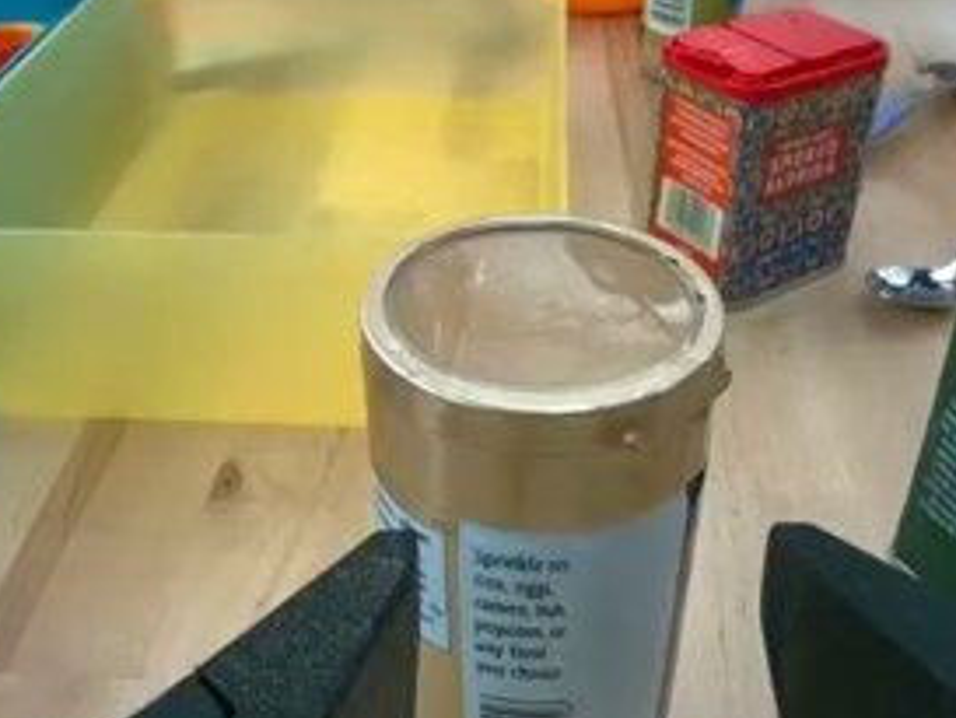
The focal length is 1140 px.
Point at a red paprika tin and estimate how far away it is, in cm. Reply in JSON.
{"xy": [772, 71], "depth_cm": 33.9}
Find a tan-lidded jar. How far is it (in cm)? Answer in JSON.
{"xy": [544, 369], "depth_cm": 17.3}
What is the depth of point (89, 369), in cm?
32.1
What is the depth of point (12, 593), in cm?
28.2
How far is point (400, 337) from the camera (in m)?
0.17
